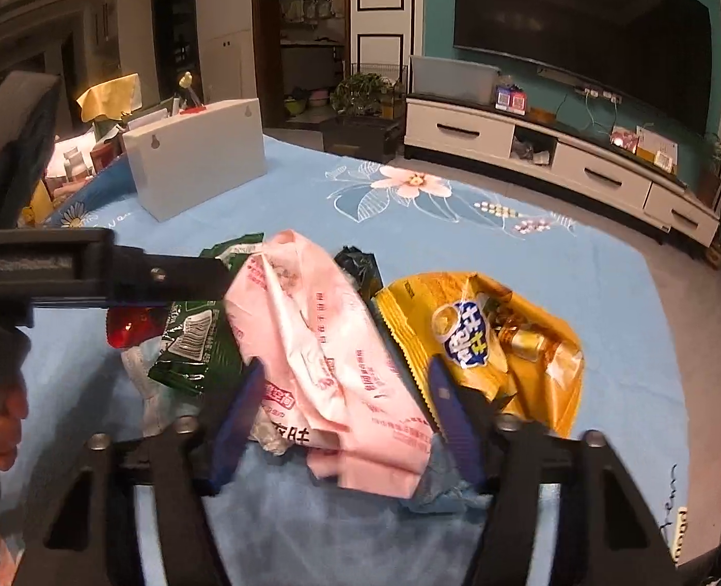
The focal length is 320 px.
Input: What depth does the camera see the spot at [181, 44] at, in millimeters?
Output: I'd say 2675 mm.
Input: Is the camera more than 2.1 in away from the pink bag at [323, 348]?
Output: Yes
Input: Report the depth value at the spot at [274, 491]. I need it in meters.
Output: That's 0.139 m.
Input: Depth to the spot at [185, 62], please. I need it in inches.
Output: Around 111.8 in.
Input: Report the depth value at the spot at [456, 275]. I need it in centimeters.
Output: 16.8 cm or so.
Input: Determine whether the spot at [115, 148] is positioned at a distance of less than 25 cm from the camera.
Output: No
